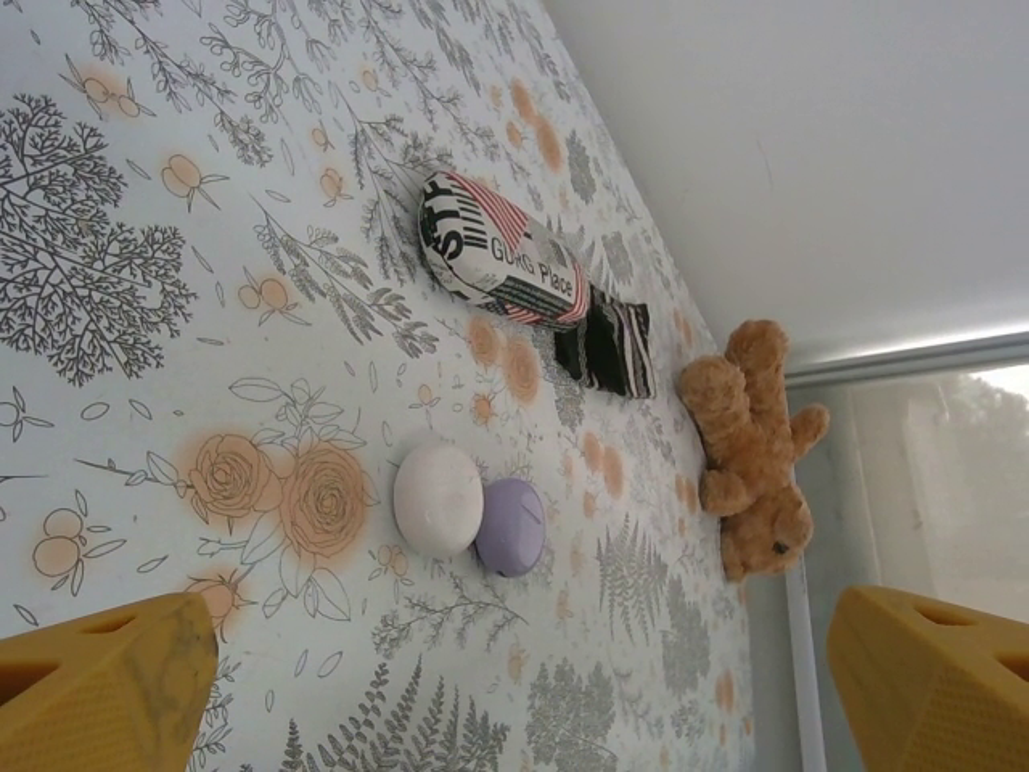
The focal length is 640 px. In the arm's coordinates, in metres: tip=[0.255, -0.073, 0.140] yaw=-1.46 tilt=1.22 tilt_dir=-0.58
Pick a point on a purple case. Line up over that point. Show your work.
Purple case: pixel (512, 525)
Where the gripper would land: (69, 629)
Gap right in the picture ≈ 0.182 m
Gap up in the picture ≈ 0.047 m
Picture right, in the arm's axes = (cos(yaw), sin(yaw)) = (cos(-1.46), sin(-1.46)) = (0.111, -0.994)
Picture up, in the arm's axes = (-sin(yaw), cos(yaw)) = (0.994, 0.111)
Move = gap right × picture right + gap up × picture up = 0.182 × (0.111, -0.994) + 0.047 × (0.994, 0.111) = (0.067, -0.176) m
Target = tip + move = (0.255, -0.073) + (0.067, -0.176) = (0.322, -0.249) m
Length of the move = √(0.067² + (-0.176)²) = 0.188 m
Lined up before moving (within 0.02 m)? 0.188 ≥ 0.02, so no
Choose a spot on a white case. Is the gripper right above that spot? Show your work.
White case: pixel (438, 500)
Where the gripper would land: (69, 629)
Gap right in the picture ≈ 0.122 m
Gap up in the picture ≈ 0.050 m
Picture right, in the arm's axes = (cos(yaw), sin(yaw)) = (cos(-1.46), sin(-1.46)) = (0.111, -0.994)
Picture up, in the arm's axes = (-sin(yaw), cos(yaw)) = (0.994, 0.111)
Move = gap right × picture right + gap up × picture up = 0.122 × (0.111, -0.994) + 0.050 × (0.994, 0.111) = (0.063, -0.116) m
Target = tip + move = (0.255, -0.073) + (0.063, -0.116) = (0.318, -0.189) m
Length of the move = √(0.063² + (-0.116)²) = 0.132 m
Lined up (within 0.02 m)? 0.132 ≥ 0.02, so no
